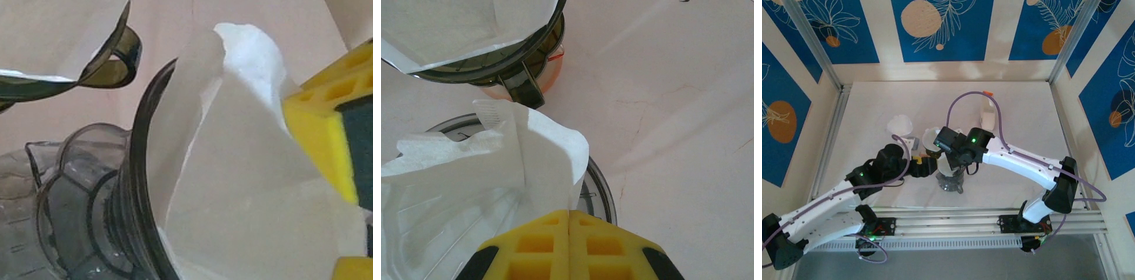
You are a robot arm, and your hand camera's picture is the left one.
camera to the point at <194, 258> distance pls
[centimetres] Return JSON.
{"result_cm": 13.5}

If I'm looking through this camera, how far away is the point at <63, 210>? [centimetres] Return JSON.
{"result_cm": 19.3}

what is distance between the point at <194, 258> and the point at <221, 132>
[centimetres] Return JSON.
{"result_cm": 3.9}

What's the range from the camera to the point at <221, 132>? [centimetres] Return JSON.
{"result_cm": 14.7}

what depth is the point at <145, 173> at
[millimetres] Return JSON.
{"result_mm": 135}

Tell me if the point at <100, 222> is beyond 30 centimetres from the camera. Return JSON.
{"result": false}

